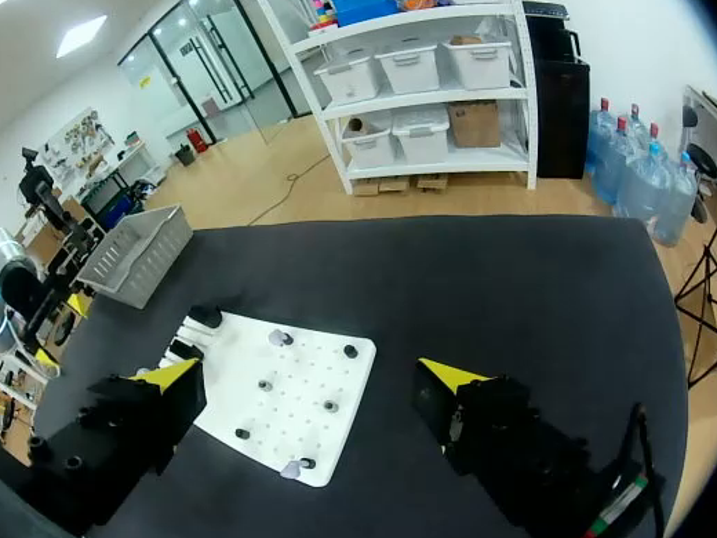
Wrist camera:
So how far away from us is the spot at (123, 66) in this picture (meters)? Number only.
2.476

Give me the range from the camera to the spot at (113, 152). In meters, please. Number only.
2.782

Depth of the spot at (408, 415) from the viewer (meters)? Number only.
0.237

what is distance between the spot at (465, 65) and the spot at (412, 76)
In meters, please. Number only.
0.270

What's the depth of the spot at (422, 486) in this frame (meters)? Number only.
0.190

